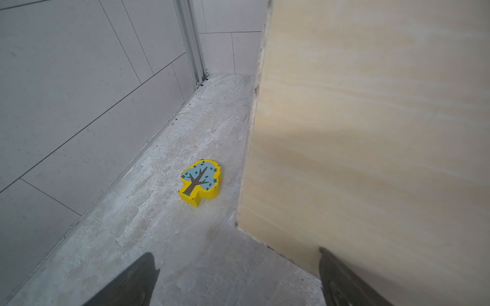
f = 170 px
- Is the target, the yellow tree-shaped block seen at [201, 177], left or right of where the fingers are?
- Left.
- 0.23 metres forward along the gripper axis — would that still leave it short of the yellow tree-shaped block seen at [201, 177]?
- No.
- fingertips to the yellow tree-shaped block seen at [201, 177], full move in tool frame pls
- Left: 0.043 metres, down: 0.020 metres, forward: 0.109 metres.
